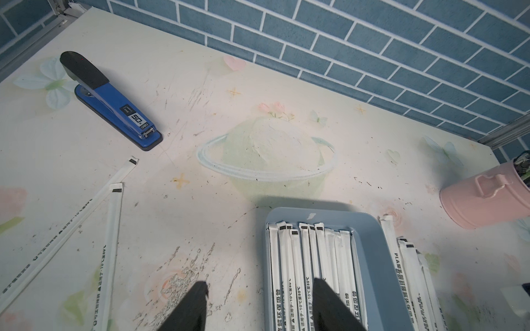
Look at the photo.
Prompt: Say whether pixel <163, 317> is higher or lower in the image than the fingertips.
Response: Pixel <163, 317> is lower in the image.

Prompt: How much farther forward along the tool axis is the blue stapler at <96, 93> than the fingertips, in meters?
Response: About 0.213 m.

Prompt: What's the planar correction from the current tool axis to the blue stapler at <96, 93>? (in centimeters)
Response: Shift 22.2 cm left and 6.9 cm up.

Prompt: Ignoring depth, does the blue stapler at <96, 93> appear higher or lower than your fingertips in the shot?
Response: In the shot, the blue stapler at <96, 93> appears higher than the fingertips.

